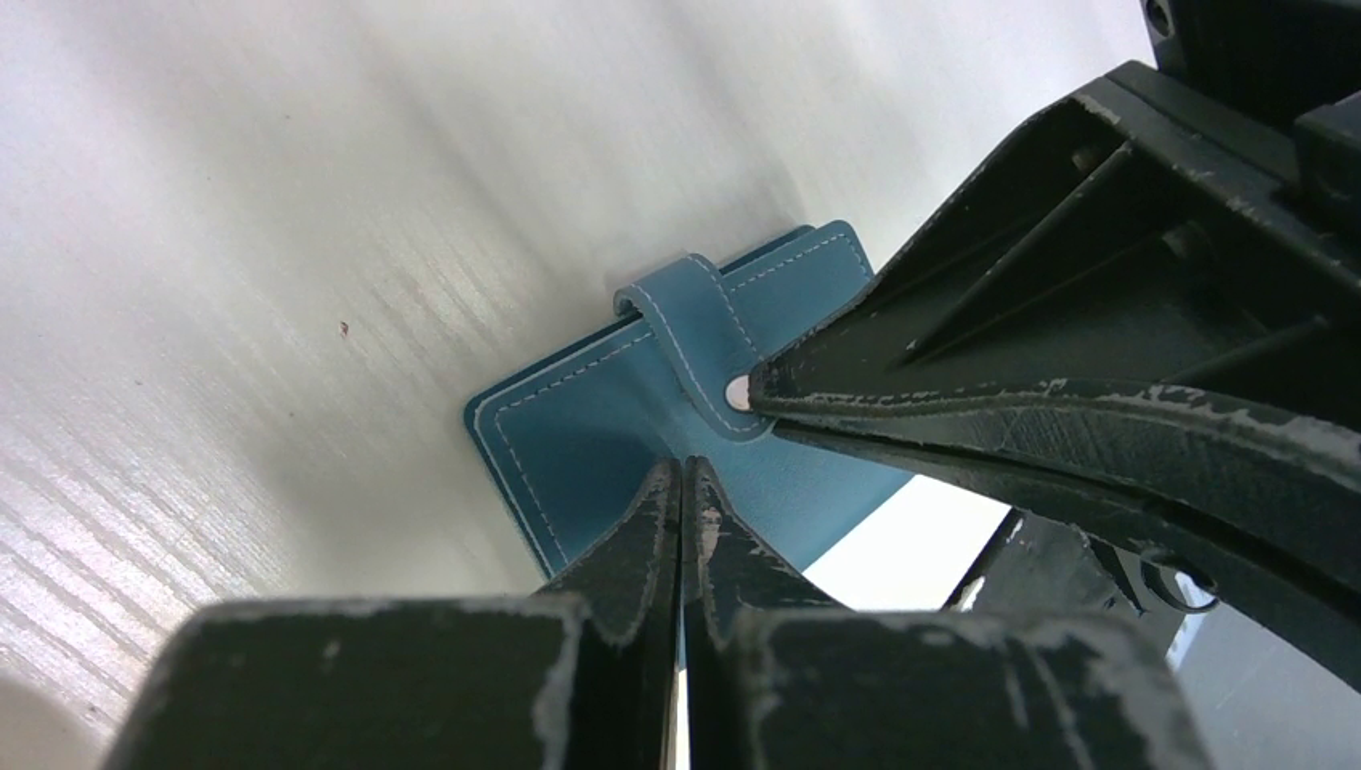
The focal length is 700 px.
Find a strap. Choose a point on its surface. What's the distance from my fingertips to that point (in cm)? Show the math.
Where the fingertips would meet: pixel (682, 474), depth ≈ 14.9 cm
Strap: pixel (682, 303), depth ≈ 15.2 cm
Forward = object depth - fingertip depth = 15.2 - 14.9 = 0.3 cm
Right of the fingertips ≈ 0.0 cm
Down from the fingertips ≈ -3.7 cm
Distance = √(forward² + right² + down²) = √(0.3² + 0.0² + (-3.7)²) = 3.7 cm
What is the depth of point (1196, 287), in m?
0.093
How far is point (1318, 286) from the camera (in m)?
0.070
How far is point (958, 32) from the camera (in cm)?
22.1
